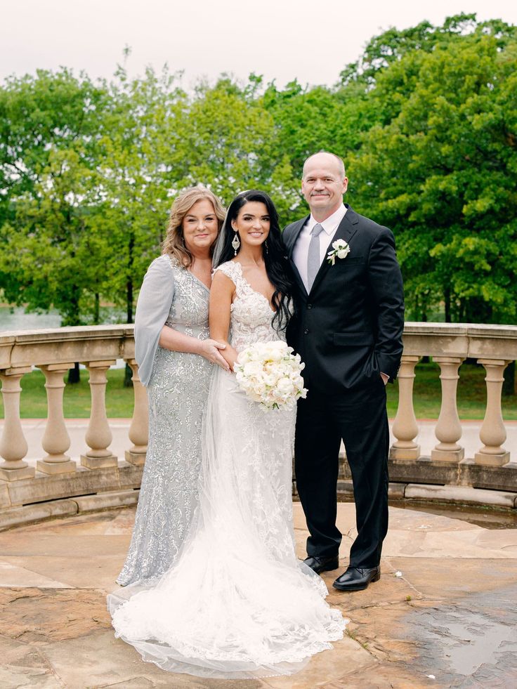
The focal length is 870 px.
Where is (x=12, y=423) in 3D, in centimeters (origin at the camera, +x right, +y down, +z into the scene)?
(-165, 53, 584)

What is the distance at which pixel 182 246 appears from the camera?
4.90 m

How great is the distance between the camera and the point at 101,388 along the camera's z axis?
20.7 feet

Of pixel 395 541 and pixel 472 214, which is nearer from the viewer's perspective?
pixel 395 541

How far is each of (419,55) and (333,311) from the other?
2302 cm

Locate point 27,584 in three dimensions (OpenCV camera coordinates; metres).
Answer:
(-1.24, 1.29, 4.66)

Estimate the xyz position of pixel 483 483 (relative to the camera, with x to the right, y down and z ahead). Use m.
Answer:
(1.68, 1.04, 6.47)

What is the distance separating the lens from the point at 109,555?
5.27m

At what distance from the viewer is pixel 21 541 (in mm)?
5562

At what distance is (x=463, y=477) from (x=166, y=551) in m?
2.68

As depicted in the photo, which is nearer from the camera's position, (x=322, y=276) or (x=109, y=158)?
(x=322, y=276)

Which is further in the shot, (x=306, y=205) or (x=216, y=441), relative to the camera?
(x=306, y=205)

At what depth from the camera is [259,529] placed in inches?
181

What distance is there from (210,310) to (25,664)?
198 centimetres

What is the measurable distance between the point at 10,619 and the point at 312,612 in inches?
57.5

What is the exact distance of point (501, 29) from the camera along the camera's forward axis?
31.7m

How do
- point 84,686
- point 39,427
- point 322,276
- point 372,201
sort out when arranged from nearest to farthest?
point 84,686 → point 322,276 → point 39,427 → point 372,201

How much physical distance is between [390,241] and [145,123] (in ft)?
94.8

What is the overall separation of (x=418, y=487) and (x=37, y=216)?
2708cm

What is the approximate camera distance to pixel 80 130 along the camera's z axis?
34.7 meters

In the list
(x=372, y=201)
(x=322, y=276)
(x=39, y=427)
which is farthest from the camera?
(x=372, y=201)

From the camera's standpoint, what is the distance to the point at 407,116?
24156mm

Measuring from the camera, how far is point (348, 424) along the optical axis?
480cm
